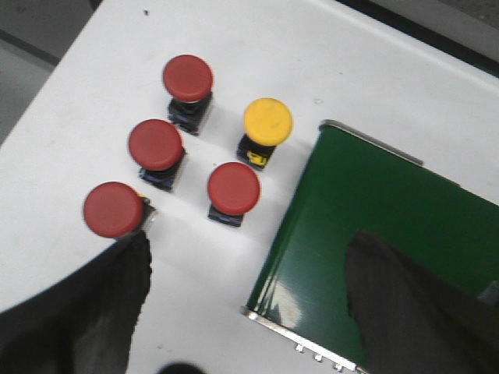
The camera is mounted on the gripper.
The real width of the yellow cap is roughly 0.036 m.
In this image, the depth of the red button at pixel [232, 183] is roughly 0.268 m.
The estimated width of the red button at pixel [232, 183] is 0.036 m.
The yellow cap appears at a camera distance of 0.285 m.
